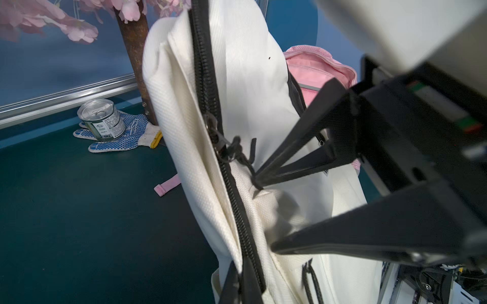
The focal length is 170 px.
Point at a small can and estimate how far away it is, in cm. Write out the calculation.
Position in the image: (99, 113)
Edges: (90, 101), (112, 139)
Size in the image = sqrt((112 - 90)**2 + (139 - 101)**2) = 44 px
Physical size ~ 9.7 cm
Depth = focal length * physical size / size in the image = 170 * 9.7 / 44 = 37.5 cm
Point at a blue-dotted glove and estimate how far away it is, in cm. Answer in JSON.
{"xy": [142, 133], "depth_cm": 41.7}
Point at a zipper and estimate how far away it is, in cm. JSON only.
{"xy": [207, 90], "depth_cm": 8.6}
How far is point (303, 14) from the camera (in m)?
0.54
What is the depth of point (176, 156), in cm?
7.8
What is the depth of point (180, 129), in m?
0.08
